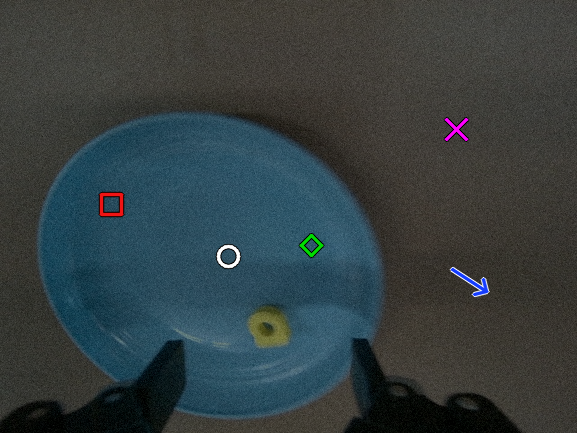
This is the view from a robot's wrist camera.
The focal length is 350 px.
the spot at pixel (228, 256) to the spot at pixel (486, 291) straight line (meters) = 0.158
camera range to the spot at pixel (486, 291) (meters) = 0.211
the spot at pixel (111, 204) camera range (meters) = 0.200
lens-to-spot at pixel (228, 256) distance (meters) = 0.211
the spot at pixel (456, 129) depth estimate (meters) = 0.179
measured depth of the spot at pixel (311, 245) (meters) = 0.203
